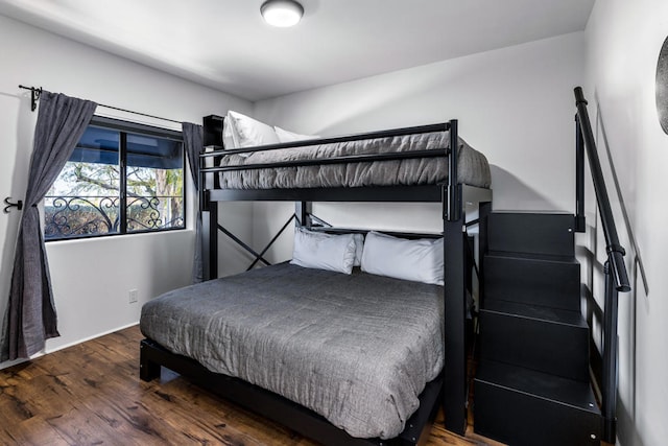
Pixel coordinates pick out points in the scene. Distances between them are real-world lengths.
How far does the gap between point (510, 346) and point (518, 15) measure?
2.18 meters

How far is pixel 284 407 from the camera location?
1.58m

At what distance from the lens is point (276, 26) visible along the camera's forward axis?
2.39 meters

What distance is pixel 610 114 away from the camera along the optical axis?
1790mm

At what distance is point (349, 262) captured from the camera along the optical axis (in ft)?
9.75

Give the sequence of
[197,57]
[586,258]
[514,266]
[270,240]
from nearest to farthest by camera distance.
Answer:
1. [514,266]
2. [586,258]
3. [197,57]
4. [270,240]

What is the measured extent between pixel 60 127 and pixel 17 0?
2.66 feet

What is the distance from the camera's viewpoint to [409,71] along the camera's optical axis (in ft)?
10.6

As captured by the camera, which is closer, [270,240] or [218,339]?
[218,339]

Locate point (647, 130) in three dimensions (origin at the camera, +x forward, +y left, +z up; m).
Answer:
(1.26, -1.19, 0.35)

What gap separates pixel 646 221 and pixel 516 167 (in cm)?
158

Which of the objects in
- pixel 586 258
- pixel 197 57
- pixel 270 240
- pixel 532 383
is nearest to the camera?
pixel 532 383

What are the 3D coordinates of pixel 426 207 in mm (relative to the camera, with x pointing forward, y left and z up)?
(3166, -879, 149)

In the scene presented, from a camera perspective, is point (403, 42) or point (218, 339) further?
point (403, 42)

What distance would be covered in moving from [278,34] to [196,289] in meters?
1.99

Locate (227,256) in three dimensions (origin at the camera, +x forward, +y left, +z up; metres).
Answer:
(4.04, 1.30, -0.40)

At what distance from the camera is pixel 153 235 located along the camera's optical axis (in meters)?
3.28

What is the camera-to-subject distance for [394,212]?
10.9ft

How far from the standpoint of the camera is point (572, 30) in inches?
98.7

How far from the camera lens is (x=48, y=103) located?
2.48 metres

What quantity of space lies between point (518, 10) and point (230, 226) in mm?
3434

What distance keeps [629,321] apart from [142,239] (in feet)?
11.8

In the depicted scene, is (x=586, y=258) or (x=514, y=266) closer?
(x=514, y=266)
